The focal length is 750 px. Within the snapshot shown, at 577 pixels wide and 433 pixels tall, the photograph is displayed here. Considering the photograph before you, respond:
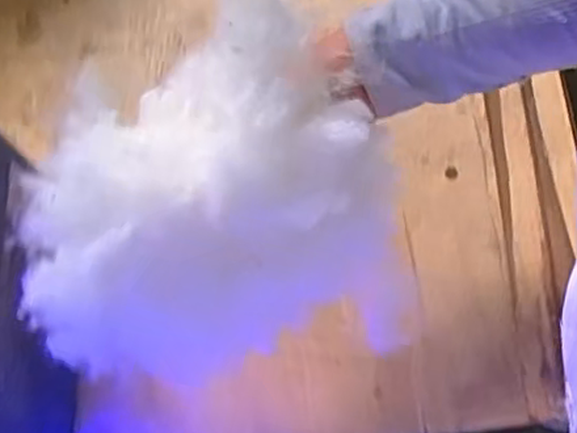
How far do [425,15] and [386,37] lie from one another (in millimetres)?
23

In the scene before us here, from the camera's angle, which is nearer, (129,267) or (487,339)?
(129,267)

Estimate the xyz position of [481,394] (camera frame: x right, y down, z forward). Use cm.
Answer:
(13.0, 12.0, 49.5)

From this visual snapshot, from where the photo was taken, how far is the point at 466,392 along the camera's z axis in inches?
19.54

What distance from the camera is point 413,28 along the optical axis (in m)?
0.366

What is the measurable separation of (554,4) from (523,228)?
216 mm

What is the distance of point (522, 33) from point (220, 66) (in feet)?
0.500

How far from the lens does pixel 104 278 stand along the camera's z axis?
0.337m

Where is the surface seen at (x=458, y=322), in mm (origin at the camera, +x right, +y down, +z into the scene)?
(118, 74, 512)

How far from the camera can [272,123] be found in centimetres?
31.3

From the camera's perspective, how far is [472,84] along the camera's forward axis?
387 millimetres

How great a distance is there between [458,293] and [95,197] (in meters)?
0.288

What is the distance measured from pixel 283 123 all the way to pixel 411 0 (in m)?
0.111

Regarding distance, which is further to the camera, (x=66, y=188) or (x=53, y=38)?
(x=53, y=38)

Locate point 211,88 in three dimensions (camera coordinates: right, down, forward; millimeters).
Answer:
(-33, -55, 327)

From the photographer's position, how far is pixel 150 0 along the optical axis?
2.056 ft

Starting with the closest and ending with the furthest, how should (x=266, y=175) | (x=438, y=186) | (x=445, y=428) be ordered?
(x=266, y=175)
(x=445, y=428)
(x=438, y=186)

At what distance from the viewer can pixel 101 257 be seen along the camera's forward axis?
0.327m

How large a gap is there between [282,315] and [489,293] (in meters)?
0.204

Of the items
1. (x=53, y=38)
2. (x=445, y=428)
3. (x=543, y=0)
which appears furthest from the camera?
(x=53, y=38)

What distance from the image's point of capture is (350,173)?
0.324m

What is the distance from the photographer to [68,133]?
370 millimetres

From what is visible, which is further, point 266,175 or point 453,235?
point 453,235
